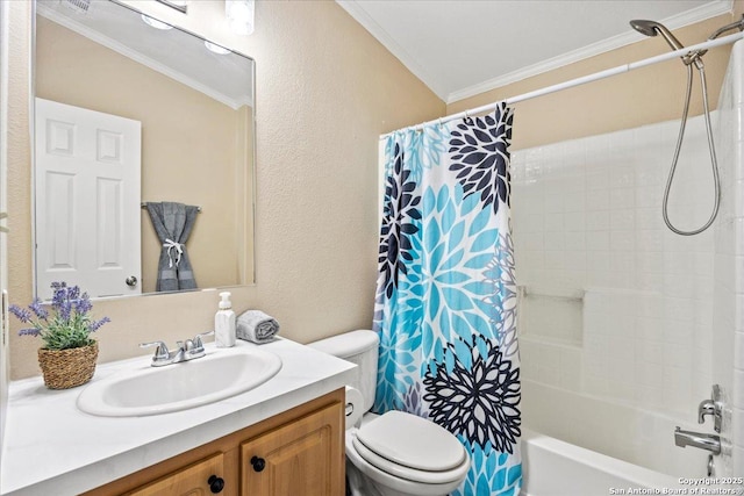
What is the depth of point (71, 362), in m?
0.935
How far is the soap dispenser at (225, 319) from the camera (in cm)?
131.2
